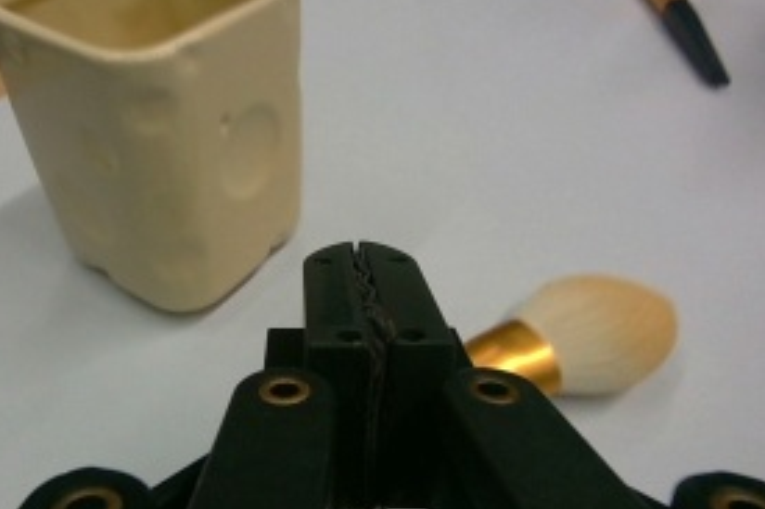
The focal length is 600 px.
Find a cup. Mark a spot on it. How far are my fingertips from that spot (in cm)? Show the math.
Where the fingertips would meet: at (352, 310), depth ≈ 11.2 cm
Cup: at (140, 31), depth ≈ 23.8 cm
Ahead = object depth − fingertip depth = 23.8 − 11.2 = 12.6 cm
Right of the fingertips ≈ -7.2 cm
Down from the fingertips ≈ -10.3 cm
Distance = √(ahead² + right² + down²) = √(12.6² + (-7.2)² + (-10.3)²) = 17.8 cm
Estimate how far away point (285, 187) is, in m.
0.234
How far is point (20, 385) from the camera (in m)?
0.214
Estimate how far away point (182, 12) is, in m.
0.233
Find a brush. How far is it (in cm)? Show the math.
Pixel: (585, 337)
Edge pixels: (479, 335), (674, 335)
Size in the image = 674 − 479 = 195 px
True size ≈ 6.4 cm
Depth = focal length × true size ÷ size in the image = 600 × 6.4 ÷ 195 = 19.7 cm
